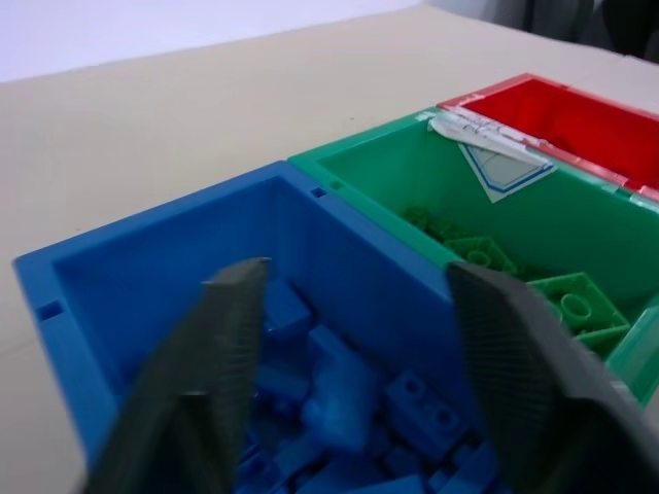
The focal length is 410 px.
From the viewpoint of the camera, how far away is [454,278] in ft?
0.316

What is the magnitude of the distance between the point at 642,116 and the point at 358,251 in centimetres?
24.7

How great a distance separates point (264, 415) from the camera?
0.571 feet

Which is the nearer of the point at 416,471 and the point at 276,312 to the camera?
the point at 416,471

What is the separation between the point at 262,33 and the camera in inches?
23.80

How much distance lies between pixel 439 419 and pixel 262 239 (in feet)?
0.363

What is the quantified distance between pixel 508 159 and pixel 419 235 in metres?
0.107

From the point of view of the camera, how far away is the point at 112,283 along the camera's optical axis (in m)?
0.156

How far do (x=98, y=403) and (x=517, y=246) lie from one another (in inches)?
8.84

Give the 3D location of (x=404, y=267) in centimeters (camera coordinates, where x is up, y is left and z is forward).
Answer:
(-0.7, -2.7, 14.8)

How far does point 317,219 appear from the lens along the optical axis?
177 millimetres

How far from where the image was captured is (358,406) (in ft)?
0.537

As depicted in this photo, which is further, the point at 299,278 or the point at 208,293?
the point at 299,278

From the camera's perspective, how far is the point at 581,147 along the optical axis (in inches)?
12.10

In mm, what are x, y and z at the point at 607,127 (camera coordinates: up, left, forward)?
(88, -202, 291)

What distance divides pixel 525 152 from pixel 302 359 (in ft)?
0.540

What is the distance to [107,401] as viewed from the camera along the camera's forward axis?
104mm

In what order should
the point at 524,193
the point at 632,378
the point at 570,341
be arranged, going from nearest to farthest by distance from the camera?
the point at 570,341 < the point at 632,378 < the point at 524,193

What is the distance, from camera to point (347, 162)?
21.8cm

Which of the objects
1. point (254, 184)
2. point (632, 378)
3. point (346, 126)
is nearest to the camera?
point (632, 378)

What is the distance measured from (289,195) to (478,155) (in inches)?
4.92

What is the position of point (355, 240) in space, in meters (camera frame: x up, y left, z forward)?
(0.003, -0.011, 0.162)

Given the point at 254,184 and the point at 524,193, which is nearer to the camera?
the point at 254,184
